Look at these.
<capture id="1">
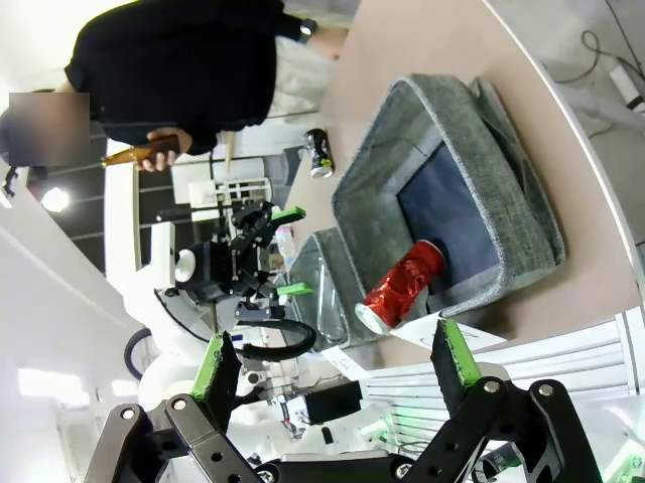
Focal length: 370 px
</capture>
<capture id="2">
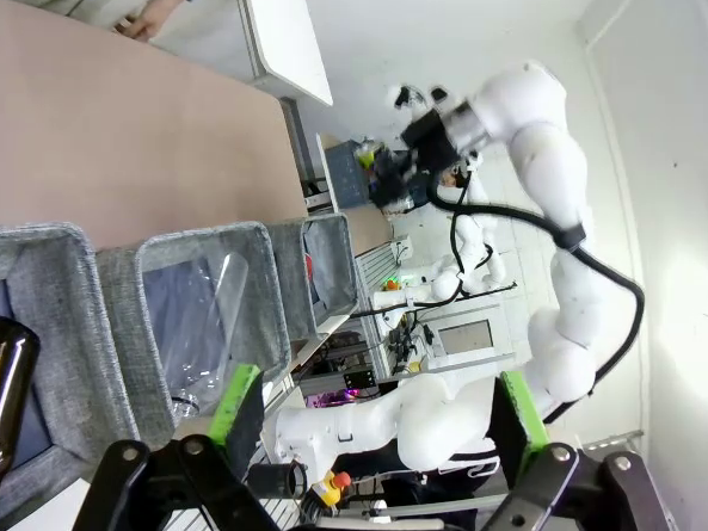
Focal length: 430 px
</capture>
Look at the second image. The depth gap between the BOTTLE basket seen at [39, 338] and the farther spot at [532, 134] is 0.284 m.
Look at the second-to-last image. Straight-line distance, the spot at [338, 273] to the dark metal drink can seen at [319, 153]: 0.308 m.
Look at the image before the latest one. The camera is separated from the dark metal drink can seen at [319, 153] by 0.807 m.
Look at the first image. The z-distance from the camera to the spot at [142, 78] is 0.684 m.
